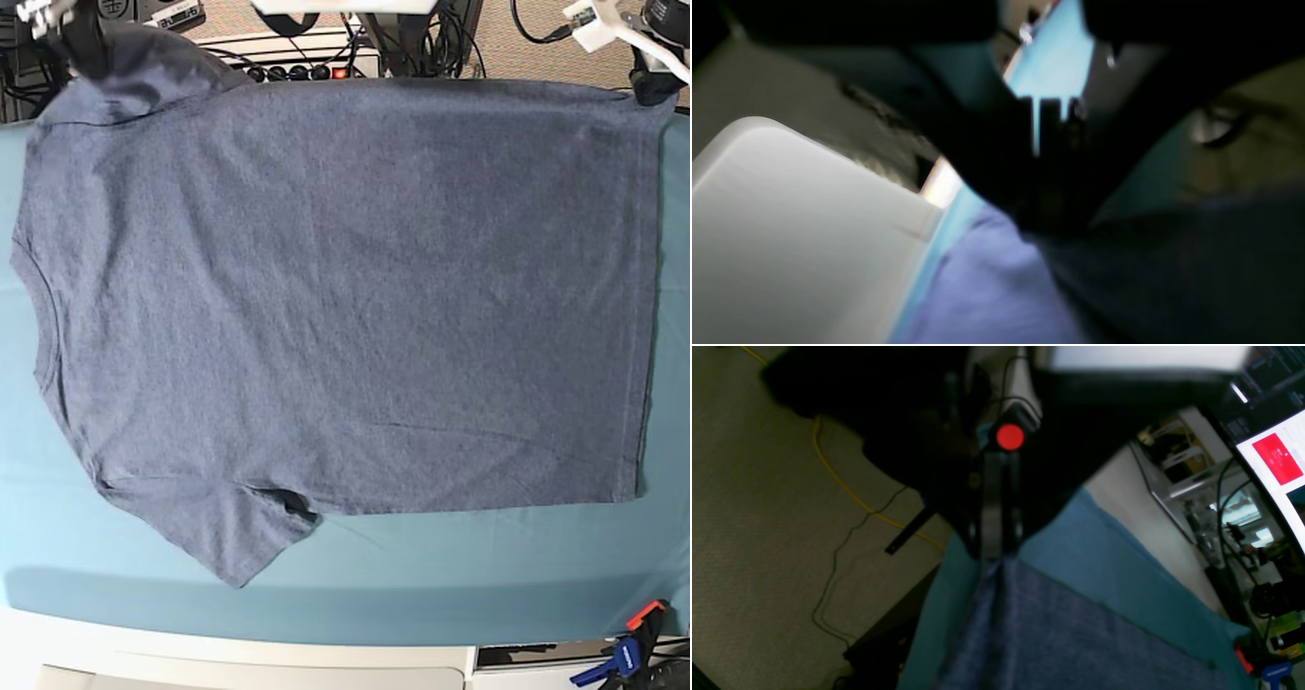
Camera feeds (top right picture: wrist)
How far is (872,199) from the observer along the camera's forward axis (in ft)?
3.15

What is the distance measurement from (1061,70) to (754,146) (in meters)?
0.75

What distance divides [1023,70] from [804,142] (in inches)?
22.72

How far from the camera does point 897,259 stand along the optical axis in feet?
2.97

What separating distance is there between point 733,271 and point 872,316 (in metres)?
0.28

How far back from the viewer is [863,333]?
79.7cm

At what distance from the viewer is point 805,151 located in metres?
0.95

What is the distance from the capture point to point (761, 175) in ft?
2.89

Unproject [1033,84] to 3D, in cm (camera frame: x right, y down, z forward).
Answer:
(7.1, -17.4, 71.3)

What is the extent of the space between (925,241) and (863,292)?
0.19 meters

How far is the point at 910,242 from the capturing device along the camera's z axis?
3.082 ft

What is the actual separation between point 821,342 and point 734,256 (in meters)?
0.24

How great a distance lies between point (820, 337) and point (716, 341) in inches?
6.59

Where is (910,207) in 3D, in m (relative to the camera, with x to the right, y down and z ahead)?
(-0.235, 0.098, 0.992)

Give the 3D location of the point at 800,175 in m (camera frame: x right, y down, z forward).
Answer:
(-0.463, 0.012, 0.916)

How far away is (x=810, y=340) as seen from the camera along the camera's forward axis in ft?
2.48

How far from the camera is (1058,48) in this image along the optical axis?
2.204ft

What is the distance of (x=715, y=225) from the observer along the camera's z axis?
795 millimetres
